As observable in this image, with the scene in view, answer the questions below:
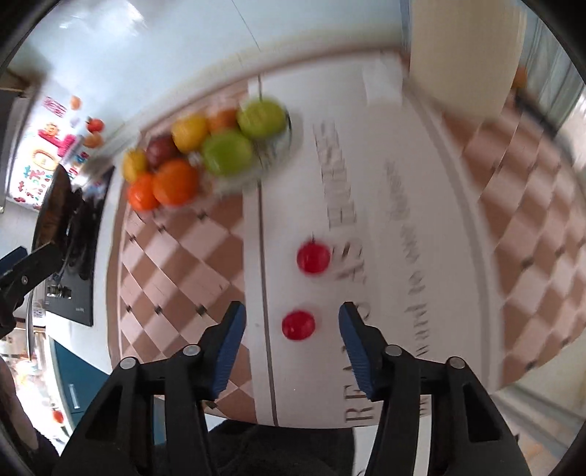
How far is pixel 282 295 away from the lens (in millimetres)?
223

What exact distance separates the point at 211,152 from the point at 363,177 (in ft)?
0.562

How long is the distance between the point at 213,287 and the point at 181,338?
0.086 m

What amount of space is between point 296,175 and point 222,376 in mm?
224

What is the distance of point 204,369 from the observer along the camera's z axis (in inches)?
2.73

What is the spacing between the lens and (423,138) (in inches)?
8.45

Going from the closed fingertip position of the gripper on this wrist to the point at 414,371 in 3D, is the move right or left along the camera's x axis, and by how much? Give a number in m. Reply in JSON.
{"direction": "right", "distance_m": 0.041}

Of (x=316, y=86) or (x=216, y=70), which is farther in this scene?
(x=216, y=70)

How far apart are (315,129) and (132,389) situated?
30.1cm

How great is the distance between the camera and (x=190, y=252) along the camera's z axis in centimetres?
27.1

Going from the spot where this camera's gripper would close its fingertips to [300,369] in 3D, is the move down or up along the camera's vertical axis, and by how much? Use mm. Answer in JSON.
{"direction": "down", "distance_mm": 83}

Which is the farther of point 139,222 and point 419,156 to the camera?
point 139,222

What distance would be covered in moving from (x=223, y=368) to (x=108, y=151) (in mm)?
687

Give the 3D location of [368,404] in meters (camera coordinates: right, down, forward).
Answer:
(0.074, 0.150, 0.171)

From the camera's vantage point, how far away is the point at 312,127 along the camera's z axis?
0.262 metres

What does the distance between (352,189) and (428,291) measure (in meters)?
0.130

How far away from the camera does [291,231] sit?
23.7 centimetres

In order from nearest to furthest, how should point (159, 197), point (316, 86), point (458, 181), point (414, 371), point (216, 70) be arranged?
point (414, 371), point (458, 181), point (159, 197), point (316, 86), point (216, 70)

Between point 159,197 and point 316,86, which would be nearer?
point 159,197

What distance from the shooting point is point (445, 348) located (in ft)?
0.534

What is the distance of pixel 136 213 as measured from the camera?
1.093 ft

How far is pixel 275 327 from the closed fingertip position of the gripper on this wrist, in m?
0.099

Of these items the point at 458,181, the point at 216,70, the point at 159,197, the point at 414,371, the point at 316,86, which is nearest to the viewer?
the point at 414,371

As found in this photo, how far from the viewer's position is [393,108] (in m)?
0.235

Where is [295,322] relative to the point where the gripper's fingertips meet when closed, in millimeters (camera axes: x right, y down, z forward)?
(2, 28, 63)

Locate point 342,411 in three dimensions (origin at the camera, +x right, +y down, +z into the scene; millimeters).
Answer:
(50, 160, 176)

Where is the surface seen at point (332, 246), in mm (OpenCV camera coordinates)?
(40, -2, 220)
